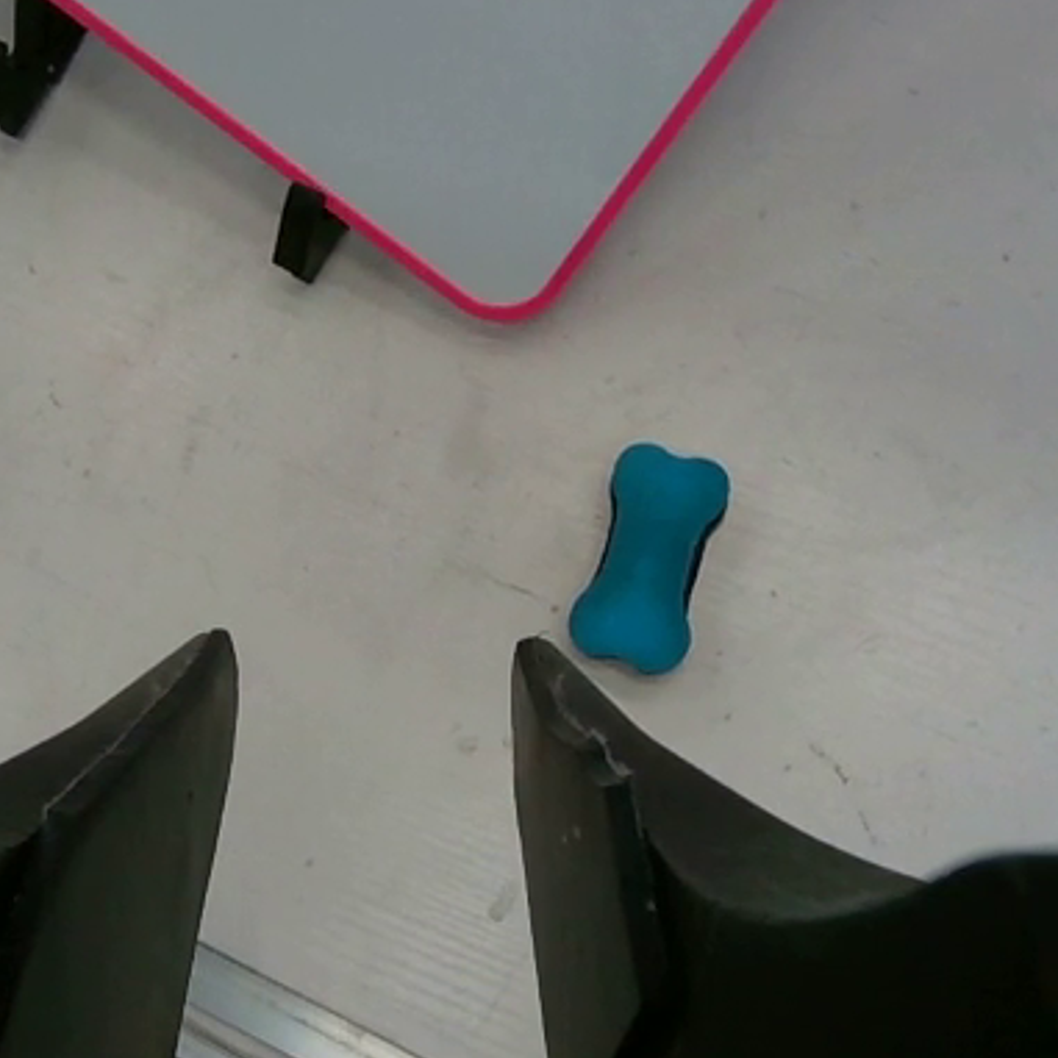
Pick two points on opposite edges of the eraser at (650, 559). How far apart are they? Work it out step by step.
Physical span ≈ 7.0 cm
Edges: (619, 661), (683, 454)
Span in the image = √((683 − 619)² + (661 − 454)²) = 217 px
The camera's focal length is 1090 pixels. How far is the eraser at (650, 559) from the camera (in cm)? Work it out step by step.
Depth = focal length × physical span ÷ span in the image = 1090 × 7.0 ÷ 217 = 35.2 cm
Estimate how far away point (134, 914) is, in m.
0.097
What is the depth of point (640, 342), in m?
0.386
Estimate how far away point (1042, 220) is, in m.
0.369
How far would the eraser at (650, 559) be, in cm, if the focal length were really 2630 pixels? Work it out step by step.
Depth = focal length × physical span ÷ span in the image = 2630 × 7.0 ÷ 217 = 84.8 cm
